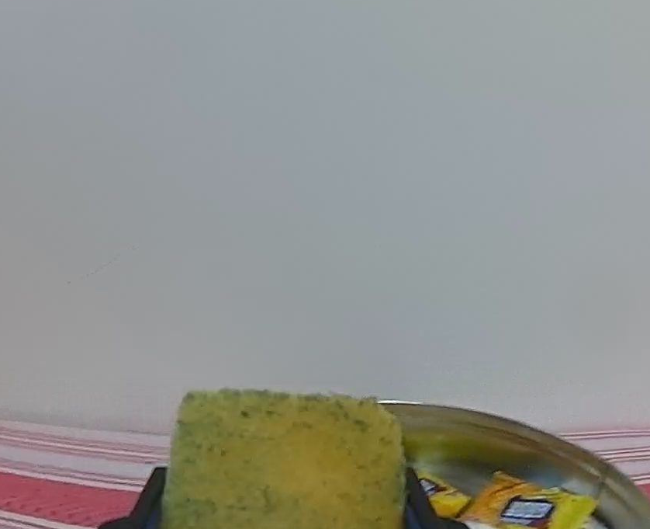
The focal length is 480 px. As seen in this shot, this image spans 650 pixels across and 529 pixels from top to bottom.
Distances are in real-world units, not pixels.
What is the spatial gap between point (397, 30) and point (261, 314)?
288 millimetres

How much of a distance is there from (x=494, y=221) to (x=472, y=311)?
0.088 meters

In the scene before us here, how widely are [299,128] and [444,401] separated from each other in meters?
0.289

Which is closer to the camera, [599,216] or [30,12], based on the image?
[30,12]

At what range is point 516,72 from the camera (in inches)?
16.54

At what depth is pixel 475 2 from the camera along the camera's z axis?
1.332 feet

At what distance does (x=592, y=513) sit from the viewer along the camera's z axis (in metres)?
0.242

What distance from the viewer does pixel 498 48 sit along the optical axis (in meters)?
0.415

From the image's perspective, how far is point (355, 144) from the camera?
0.408 metres

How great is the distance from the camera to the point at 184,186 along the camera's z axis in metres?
0.392

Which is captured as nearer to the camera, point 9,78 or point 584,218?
point 9,78

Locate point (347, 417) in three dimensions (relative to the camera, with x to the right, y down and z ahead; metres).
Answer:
(0.006, 0.035, 0.107)

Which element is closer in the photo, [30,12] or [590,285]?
[30,12]

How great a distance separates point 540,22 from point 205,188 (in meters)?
0.378

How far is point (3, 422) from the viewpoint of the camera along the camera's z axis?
1.215ft

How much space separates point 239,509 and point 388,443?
38mm

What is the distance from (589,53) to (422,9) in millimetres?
195

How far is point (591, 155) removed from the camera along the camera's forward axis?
0.442 metres

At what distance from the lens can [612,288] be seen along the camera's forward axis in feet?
1.523

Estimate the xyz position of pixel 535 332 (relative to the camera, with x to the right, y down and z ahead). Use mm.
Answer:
(217, 61, 455)

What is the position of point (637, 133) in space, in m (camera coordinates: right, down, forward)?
(0.354, -0.164, 0.448)
